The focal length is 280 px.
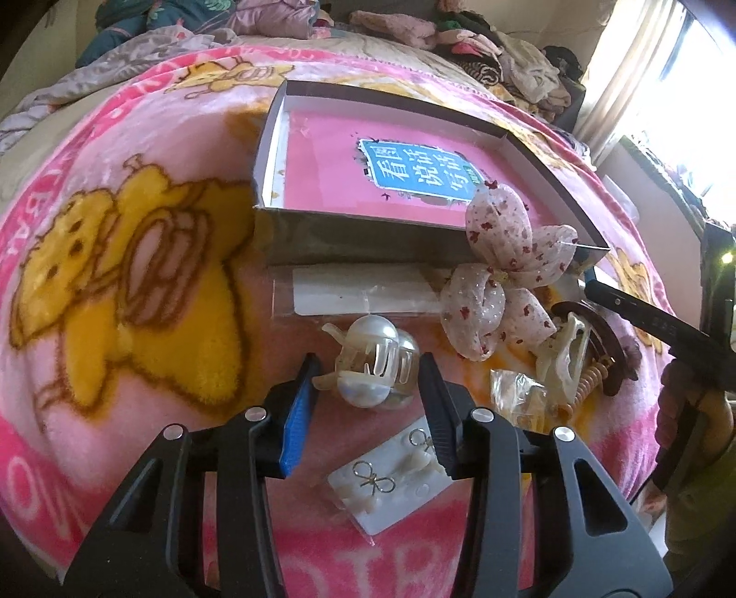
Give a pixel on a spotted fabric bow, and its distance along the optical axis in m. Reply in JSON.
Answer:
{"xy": [502, 276], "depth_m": 0.134}

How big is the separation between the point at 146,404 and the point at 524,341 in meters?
0.20

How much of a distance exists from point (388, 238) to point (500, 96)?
5.547 feet

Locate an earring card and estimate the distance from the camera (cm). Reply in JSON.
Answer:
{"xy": [396, 479], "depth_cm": 9.9}

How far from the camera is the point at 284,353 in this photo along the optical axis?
121mm

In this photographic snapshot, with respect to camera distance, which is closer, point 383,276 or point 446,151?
point 383,276

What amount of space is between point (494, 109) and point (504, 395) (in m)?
0.70

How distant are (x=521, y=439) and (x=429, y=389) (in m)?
0.04

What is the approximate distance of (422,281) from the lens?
145mm

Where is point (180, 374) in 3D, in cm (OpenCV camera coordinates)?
(-8.3, 3.6, 10.3)

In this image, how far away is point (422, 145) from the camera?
0.868 feet

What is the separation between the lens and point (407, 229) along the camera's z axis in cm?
13.3

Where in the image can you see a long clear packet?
(364, 295)

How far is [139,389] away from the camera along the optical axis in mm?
92

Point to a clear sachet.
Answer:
[520,396]

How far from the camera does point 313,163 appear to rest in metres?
0.20

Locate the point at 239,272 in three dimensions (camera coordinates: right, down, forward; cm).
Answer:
(-6.7, -1.1, 13.7)

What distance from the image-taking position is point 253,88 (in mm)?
281

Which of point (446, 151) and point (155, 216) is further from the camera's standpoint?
point (446, 151)

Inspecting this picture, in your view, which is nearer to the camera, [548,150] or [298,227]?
[298,227]

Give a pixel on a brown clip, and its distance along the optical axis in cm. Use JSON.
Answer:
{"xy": [607, 336], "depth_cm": 16.2}

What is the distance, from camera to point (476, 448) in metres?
0.07
